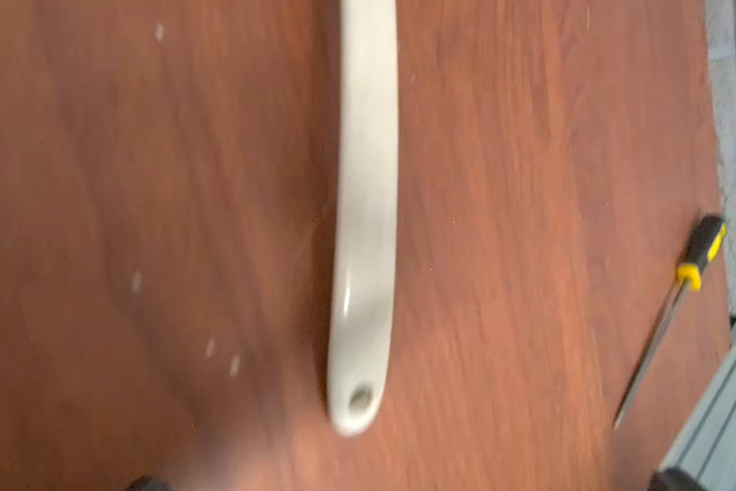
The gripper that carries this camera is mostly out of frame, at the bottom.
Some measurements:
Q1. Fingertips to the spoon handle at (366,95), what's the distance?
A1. 82 mm

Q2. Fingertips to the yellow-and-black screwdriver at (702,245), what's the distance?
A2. 311 mm

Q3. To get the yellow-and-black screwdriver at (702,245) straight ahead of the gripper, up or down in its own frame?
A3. down

